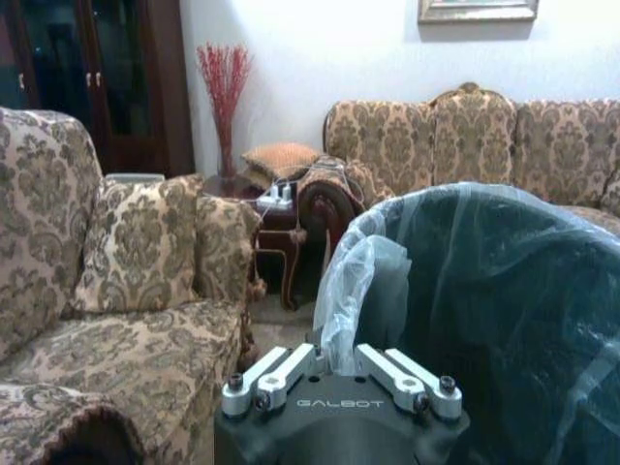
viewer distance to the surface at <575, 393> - 0.22 m
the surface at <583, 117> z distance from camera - 2.09 m
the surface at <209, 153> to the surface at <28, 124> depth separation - 1.63 m
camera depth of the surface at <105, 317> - 1.12 m
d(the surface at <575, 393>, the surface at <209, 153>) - 2.82 m
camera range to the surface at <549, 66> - 2.33 m
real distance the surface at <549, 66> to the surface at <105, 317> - 3.01 m
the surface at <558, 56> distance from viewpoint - 2.31 m
